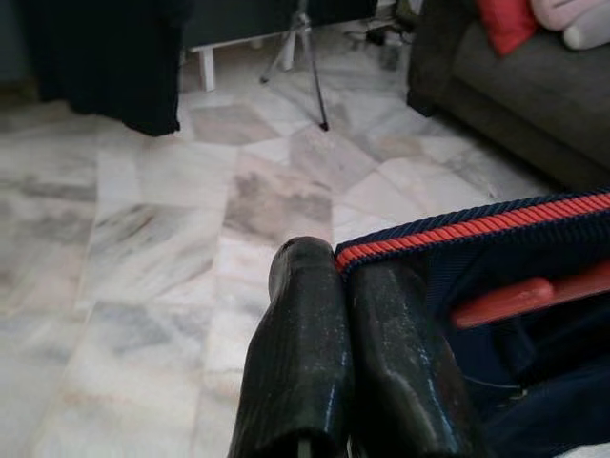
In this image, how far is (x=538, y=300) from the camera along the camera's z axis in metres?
0.100

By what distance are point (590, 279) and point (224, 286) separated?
827mm

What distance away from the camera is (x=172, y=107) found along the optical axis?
0.992 meters

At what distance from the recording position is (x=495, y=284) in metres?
0.108

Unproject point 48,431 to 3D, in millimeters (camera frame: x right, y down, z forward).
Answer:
(-445, 348, 660)

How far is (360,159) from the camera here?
4.083ft

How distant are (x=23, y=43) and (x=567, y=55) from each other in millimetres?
1426

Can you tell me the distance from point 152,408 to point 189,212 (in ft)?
1.573

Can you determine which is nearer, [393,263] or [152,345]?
[393,263]

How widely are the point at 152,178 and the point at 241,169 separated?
250mm

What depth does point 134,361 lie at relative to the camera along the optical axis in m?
0.750

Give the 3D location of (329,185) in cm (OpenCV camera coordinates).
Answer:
(6.6, -12.9, 114.1)

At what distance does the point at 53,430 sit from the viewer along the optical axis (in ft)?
2.171

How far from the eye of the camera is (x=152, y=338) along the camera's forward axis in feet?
2.567

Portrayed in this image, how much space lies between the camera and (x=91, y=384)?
716 mm

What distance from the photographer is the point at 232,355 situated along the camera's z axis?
2.566 ft

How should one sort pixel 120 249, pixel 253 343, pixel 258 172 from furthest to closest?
pixel 258 172 > pixel 120 249 > pixel 253 343

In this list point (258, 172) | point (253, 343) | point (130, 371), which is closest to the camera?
point (253, 343)

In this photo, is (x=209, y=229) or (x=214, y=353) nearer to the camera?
(x=214, y=353)

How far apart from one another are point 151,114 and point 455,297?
3.405ft

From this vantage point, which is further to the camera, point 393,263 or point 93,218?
point 93,218

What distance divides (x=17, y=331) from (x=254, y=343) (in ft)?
3.008

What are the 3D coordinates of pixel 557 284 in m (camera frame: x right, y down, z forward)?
(0.068, 0.015, 0.104)
